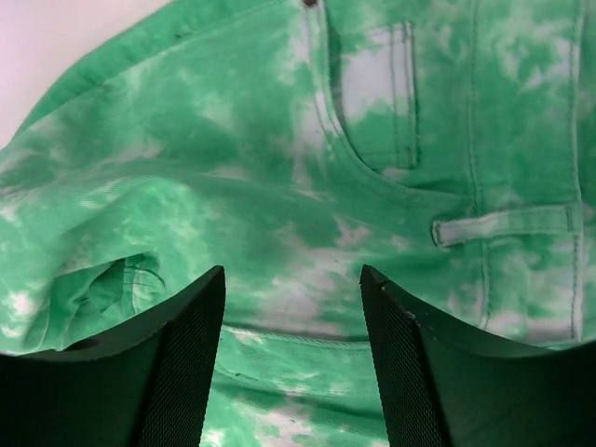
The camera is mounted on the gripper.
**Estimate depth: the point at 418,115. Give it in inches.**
The point at 418,115 sits about 6.7 inches away.

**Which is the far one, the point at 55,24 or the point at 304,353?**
My answer is the point at 55,24.

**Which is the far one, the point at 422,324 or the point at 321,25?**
My answer is the point at 321,25.

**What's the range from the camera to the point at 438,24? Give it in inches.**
It's 6.4 inches away.

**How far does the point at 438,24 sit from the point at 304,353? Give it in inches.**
Estimated: 6.4 inches.

